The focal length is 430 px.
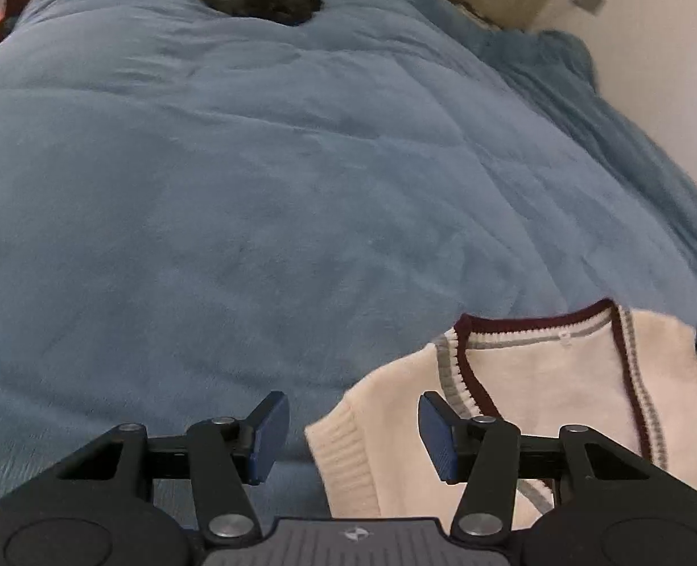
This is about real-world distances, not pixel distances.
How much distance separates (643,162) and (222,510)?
1.143m

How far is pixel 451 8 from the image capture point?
3.869ft

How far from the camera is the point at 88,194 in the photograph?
216 mm

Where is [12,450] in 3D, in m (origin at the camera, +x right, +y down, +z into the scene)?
(-0.123, 0.059, 0.109)

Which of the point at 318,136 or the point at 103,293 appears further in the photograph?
the point at 318,136

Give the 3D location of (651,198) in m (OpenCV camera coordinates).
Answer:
(0.722, -0.212, 0.810)

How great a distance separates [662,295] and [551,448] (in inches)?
15.02

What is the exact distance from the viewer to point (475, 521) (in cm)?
5.9

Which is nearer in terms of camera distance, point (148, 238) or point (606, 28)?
point (148, 238)

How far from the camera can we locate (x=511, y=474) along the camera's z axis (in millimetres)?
74

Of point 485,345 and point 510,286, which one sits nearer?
point 485,345

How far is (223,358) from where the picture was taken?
0.633 ft

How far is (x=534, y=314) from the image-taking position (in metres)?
0.279

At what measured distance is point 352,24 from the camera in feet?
2.235

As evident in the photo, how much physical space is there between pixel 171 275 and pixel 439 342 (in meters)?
0.148

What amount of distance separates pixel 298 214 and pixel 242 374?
0.410 ft

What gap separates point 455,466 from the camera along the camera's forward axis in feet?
0.312

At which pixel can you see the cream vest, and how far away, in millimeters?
(555, 390), 231 millimeters
